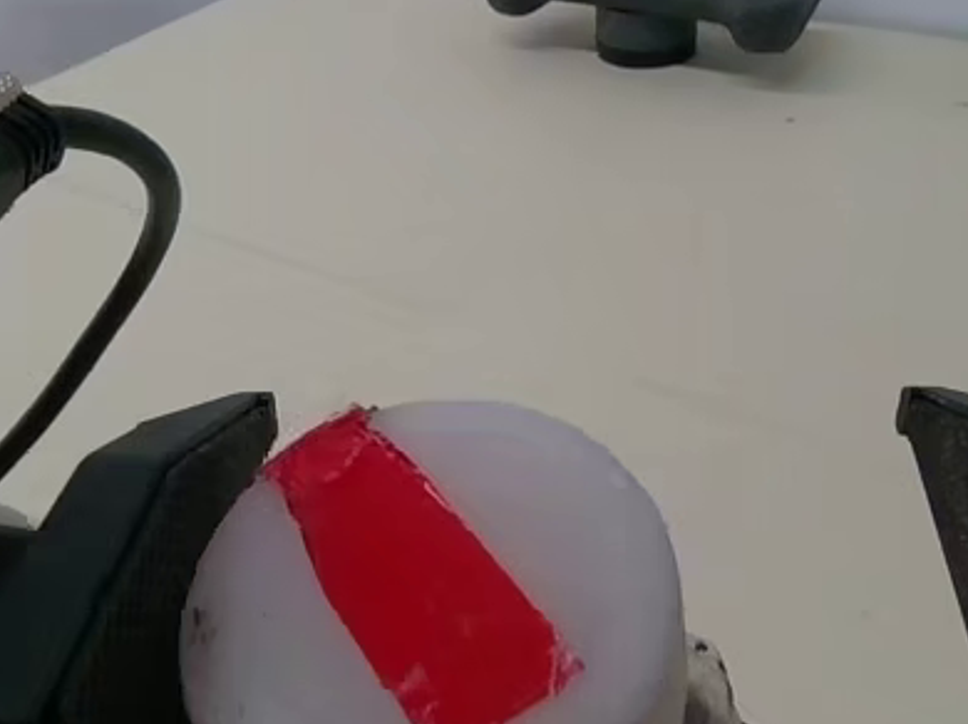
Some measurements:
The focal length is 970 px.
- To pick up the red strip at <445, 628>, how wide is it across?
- 1.2 centimetres
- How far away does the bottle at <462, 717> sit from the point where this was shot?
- 6.8 centimetres
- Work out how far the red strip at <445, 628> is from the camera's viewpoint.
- 7.2 centimetres
